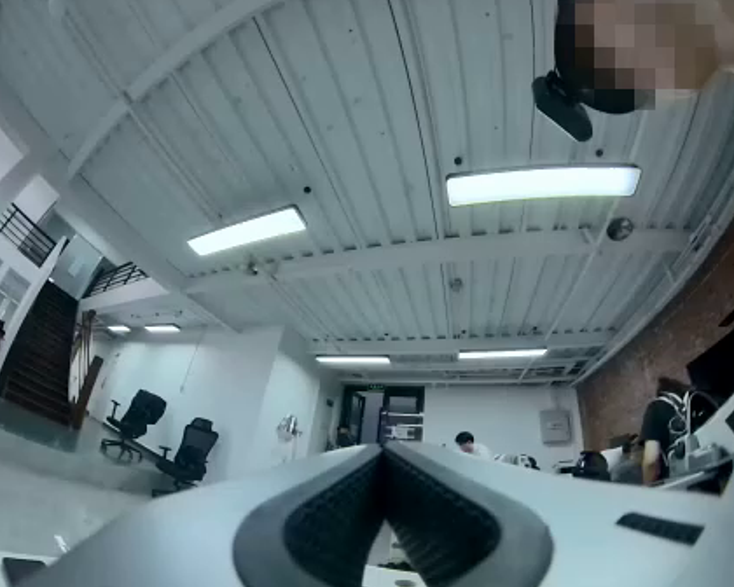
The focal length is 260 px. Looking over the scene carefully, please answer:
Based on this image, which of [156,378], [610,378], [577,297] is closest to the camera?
[577,297]

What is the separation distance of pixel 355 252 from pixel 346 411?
13.337 feet

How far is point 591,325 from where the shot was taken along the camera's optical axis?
3294 mm

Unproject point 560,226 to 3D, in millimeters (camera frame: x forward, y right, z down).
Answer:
(2033, 1729, -639)

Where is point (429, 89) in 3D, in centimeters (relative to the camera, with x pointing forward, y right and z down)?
(140.3, 36.2, -126.5)

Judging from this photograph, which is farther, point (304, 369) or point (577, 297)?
point (304, 369)

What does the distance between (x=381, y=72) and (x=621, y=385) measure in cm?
526.3

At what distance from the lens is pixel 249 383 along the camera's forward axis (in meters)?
3.73

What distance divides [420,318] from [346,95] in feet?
9.25

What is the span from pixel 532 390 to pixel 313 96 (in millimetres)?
5922

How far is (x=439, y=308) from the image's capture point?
131.60 inches

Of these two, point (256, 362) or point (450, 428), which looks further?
point (450, 428)

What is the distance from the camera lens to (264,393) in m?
3.56

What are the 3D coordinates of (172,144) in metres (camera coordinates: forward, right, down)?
(1.803, -1.618, -1.258)

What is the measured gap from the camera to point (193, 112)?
159.5 centimetres

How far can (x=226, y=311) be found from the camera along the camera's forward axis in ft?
13.46

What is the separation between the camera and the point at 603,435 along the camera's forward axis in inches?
128.92

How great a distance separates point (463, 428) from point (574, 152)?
4.92m

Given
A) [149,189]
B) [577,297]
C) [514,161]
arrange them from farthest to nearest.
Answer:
1. [577,297]
2. [149,189]
3. [514,161]

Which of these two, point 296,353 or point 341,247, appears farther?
point 296,353

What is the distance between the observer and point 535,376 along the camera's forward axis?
15.174 feet

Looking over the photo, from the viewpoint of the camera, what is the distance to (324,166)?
193.9 cm

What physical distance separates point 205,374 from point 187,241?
9.434 feet
